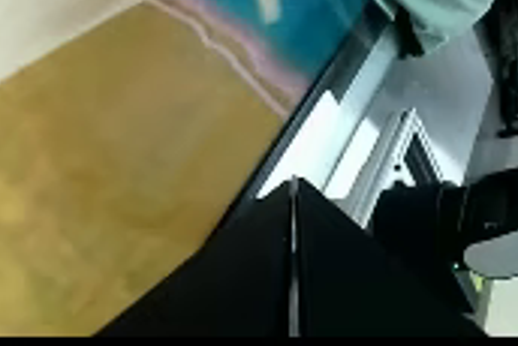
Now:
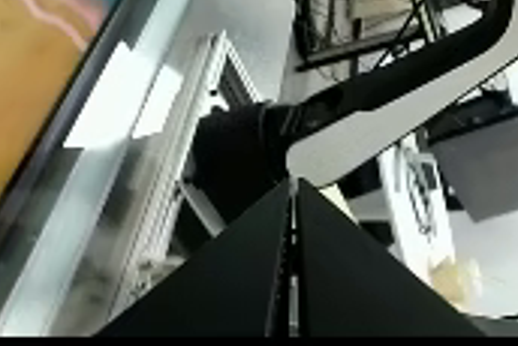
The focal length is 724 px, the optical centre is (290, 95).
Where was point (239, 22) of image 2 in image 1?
[431, 98]
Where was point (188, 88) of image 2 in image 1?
[374, 160]
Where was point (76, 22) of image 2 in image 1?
[280, 96]
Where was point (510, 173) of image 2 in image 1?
out of view
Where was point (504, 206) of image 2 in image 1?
out of view
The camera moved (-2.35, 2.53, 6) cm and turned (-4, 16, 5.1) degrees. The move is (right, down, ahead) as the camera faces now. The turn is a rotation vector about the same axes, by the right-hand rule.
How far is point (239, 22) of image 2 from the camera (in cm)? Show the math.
In image 1: (431, 98)
Lens distortion: small
Corrected for the turn = (431, 98) rotated by (4, -16, -5.1) degrees = (225, 44)
Shift in y = 44 - 22 = 22 px
Pixels from centre = 44 - 95 = -51 px
Depth = (focal length * move down - pixels from centre * move ahead) / shift = (724 * 2.53 - (-51) * 6) / 22 = (1831.72 - (-306)) / 22 = 2137.72 / 22 = 97.2 cm
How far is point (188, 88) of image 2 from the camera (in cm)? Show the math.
In image 1: (374, 160)
Lens distortion: small
Corrected for the turn = (374, 160) rotated by (4, -16, -5.1) degrees = (174, 111)
Shift in y = 111 - 88 = 23 px
Pixels from centre = 111 - 95 = 16 px
Depth = (focal length * move down - pixels from centre * move ahead) / shift = (724 * 2.53 - 16 * 6) / 23 = (1831.72 - 96) / 23 = 1735.72 / 23 = 75.5 cm
